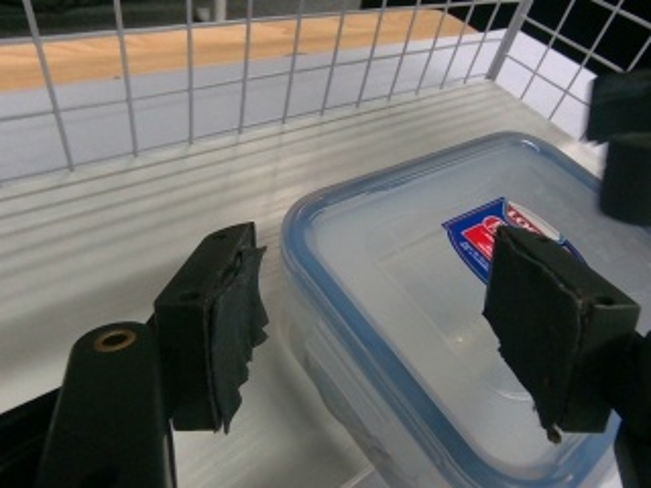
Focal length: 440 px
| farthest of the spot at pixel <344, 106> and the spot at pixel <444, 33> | spot at pixel <444, 33> |
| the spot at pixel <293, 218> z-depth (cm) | 11 |
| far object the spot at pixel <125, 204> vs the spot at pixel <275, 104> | spot at pixel <275, 104> |
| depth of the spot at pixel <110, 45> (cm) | 28 |
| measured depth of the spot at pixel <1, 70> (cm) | 24 |
